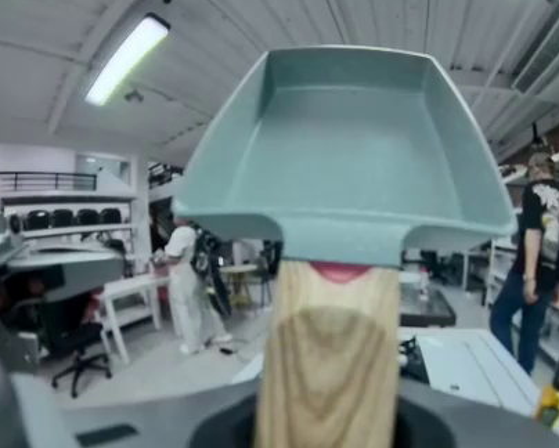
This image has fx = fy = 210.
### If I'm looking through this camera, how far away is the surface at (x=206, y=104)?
About 267.9 cm.

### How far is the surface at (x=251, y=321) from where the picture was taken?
Somewhere near 271.3 cm.

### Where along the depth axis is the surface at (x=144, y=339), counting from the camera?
It's 225.7 cm away.

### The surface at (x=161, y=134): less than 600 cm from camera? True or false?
True.

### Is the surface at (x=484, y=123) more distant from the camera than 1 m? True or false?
True.

